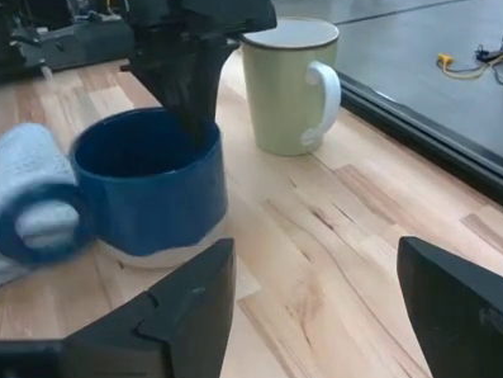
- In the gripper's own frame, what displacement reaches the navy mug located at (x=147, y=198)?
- 9.3 cm to the left, then 4.6 cm down, then 14.4 cm forward.
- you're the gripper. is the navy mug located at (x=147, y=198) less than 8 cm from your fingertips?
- No.
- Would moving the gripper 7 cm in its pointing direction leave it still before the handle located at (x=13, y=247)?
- Yes.
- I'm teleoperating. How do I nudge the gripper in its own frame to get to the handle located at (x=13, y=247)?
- 19.2 cm to the left, then 8.6 cm down, then 15.1 cm forward.
